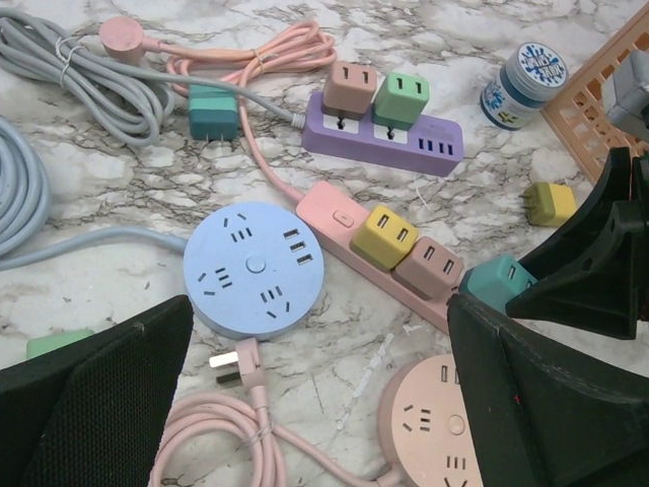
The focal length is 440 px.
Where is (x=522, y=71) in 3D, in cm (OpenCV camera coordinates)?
(20.4, -17.7, 44.3)

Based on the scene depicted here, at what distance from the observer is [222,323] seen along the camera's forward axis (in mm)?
319

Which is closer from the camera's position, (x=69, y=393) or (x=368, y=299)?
(x=69, y=393)

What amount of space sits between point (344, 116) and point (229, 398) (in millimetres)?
264

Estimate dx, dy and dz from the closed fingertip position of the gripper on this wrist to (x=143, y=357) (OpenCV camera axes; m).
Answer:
(-0.044, 0.008, -0.038)

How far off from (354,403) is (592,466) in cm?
29.7

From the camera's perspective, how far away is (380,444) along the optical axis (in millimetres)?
337

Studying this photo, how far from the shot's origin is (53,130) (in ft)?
1.23

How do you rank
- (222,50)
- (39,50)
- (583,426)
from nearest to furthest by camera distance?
1. (583,426)
2. (39,50)
3. (222,50)

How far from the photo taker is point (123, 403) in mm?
101

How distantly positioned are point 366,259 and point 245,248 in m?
0.10

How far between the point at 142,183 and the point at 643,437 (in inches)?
15.10

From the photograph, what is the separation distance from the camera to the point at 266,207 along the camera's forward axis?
1.186 feet

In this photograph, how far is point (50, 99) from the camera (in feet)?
1.26

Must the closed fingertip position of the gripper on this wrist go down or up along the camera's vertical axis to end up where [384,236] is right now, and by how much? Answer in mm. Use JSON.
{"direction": "up", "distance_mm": 25}

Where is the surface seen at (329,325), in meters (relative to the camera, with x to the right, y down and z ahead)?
(0.004, 0.068, 0.366)

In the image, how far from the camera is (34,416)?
0.07 metres

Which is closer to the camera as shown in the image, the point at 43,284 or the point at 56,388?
the point at 56,388

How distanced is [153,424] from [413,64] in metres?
0.49

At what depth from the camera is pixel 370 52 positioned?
19.61 inches

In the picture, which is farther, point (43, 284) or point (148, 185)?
point (148, 185)

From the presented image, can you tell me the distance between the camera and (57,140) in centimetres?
37.3

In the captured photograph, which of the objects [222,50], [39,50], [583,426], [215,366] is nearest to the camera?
[583,426]

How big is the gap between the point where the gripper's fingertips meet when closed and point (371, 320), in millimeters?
235

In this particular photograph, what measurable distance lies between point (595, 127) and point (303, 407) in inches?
17.09

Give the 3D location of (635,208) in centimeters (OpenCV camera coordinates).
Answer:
(16.5, -1.9, 22.5)

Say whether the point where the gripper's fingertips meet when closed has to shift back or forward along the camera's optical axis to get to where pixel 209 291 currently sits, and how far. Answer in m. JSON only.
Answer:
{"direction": "forward", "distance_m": 0.176}
